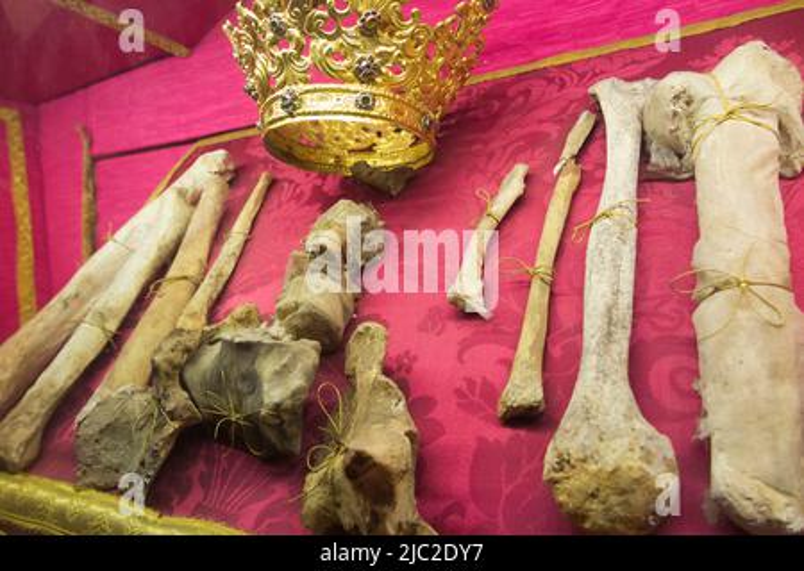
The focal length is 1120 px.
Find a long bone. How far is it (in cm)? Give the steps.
Pixel: (603, 397)
Edge pixels: (606, 532), (617, 79)
Span in the image = √((617 − 606)² + (532 − 79)²) = 453 px
Physical span ≈ 29.0 cm
Depth = focal length × physical span / span in the image = 1120 × 29.0 / 453 = 71.7 cm
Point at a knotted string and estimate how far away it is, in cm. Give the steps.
Pixel: (733, 286)
Edge pixels: (672, 279), (783, 314)
Span in the image = √((783 − 672)² + (314 − 279)²) = 116 px
Physical span ≈ 7.7 cm
Depth = focal length × physical span / span in the image = 1120 × 7.7 / 116 = 74.3 cm
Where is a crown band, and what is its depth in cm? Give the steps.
Pixel: (345, 129)
Edge pixels: (259, 122), (435, 136)
Span in the image = √((435 − 259)² + (136 − 122)²) = 177 px
Physical span ≈ 15.6 cm
Depth = focal length × physical span / span in the image = 1120 × 15.6 / 177 = 98.7 cm
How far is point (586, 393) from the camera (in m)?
0.73
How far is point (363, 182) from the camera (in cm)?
102.4
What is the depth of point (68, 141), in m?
1.15
